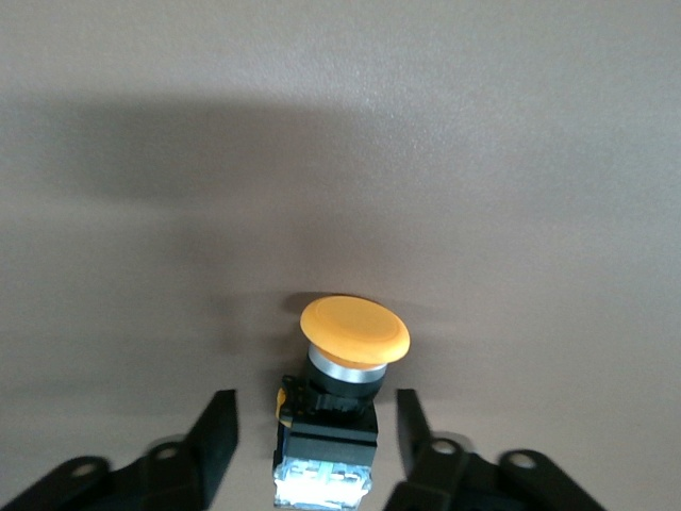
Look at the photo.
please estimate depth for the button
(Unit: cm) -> 14.0 centimeters
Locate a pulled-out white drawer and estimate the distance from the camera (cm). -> Not in this picture
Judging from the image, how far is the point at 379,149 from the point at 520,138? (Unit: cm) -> 5.2 centimeters
